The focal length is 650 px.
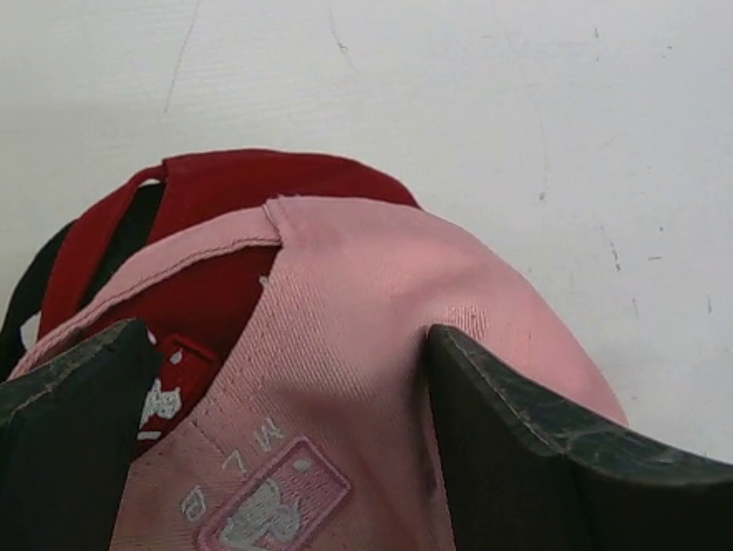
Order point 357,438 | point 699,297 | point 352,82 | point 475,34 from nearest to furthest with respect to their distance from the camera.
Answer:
point 357,438 < point 352,82 < point 475,34 < point 699,297

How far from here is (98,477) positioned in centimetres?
11.4

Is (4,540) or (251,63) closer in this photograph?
(4,540)

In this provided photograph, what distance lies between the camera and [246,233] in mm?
147

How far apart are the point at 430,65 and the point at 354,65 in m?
0.053

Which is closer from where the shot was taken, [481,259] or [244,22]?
[481,259]

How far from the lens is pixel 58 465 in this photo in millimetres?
97

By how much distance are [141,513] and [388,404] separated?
0.061 meters

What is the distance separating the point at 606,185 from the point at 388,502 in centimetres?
38.2

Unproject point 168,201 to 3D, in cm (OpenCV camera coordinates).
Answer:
(-4.9, -1.8, 15.7)

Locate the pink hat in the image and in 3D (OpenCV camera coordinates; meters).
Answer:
[370,292], at (0.001, 0.004, 0.145)

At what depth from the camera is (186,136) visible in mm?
377

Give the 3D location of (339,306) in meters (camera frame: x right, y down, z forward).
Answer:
(-0.006, 0.007, 0.142)

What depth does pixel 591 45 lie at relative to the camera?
478 millimetres

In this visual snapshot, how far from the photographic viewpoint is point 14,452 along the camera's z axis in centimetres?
8.2

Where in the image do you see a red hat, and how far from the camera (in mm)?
[204,193], 159 mm

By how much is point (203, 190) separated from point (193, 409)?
0.178 ft

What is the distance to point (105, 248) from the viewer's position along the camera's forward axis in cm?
15.9

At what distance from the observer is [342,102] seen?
1.349ft
